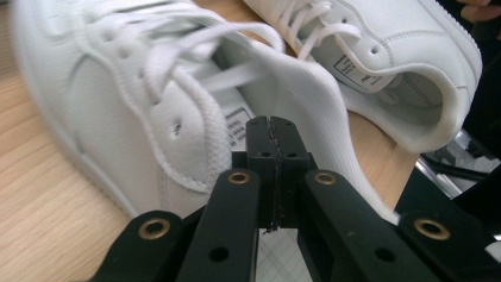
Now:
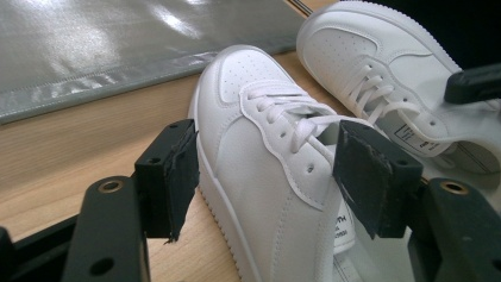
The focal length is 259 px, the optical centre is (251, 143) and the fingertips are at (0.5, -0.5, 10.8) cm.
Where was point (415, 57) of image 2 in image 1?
out of view
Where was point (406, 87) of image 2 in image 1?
[346, 3]
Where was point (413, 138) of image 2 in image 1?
[354, 71]
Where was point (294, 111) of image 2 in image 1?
[166, 29]
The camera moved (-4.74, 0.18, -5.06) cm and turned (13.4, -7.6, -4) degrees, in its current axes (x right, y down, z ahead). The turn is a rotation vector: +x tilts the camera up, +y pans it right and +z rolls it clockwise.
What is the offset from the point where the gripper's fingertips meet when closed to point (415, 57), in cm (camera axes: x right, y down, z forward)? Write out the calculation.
In image 1: out of view, so can't triangulate
Depth by eye: about 25.2 cm
Right of the camera: about 16.2 cm
Down from the camera: about -8.4 cm
Offset = (right, down, depth) - fingertips = (16.2, -8.4, 25.2) - (0.5, -0.5, 10.8) = (15.7, -7.9, 14.4) cm
Between the fingers? no
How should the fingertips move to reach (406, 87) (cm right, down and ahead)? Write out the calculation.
In image 1: (346, 3)
Lens distortion: small
Corrected for the turn = (346, 3) rotated by (-13.4, 7.6, 4) degrees = (384, 76)
Parallax in x = 384 - 406 = -22 px
Pixels from centre = 384 - 251 = 133 px
Depth = (focal length * move right - pixels from centre * move ahead) / parallax = (259 * (-4.74) - 133 * (-5.06)) / (-22) = (-1227.66 - (-672.98)) / (-22) = -554.68 / (-22) = 25.2 cm
Right of the camera: about 15.2 cm
Down from the camera: about -5.5 cm
Offset = (right, down, depth) - fingertips = (15.2, -5.5, 25.2) - (0.5, -0.5, 10.8) = (14.7, -5.0, 14.4) cm
Between the fingers? no
